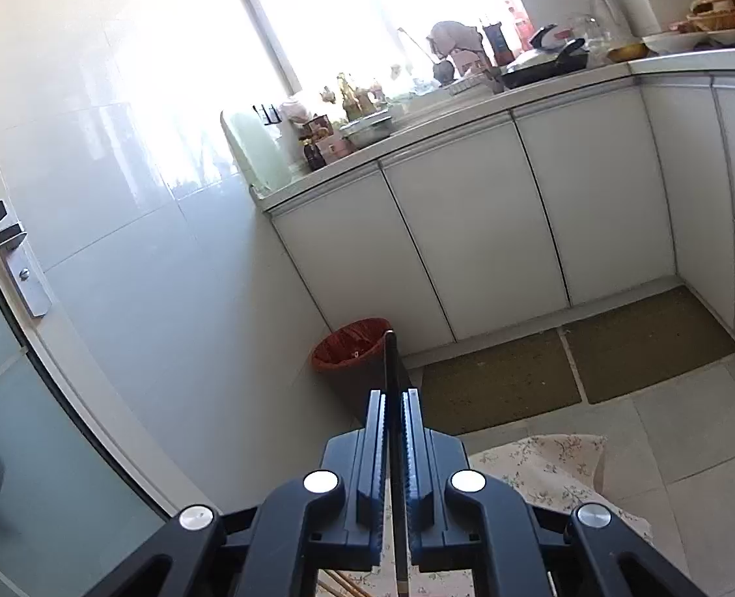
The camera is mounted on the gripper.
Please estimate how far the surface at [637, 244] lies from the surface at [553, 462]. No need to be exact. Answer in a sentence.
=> They're about 819 mm apart.
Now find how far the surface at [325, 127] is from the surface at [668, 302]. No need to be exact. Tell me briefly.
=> Straight line: 1521 mm.
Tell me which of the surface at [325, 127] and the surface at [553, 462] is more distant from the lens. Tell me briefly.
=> The surface at [325, 127].
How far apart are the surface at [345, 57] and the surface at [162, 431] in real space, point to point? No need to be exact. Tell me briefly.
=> Approximately 1621 mm.
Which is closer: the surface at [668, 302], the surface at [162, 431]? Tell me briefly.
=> Should be the surface at [162, 431].
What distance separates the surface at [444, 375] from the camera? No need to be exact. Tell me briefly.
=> About 1336 mm.
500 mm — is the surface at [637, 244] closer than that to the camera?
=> No.
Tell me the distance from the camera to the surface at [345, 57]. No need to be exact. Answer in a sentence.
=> The depth is 1558 mm.
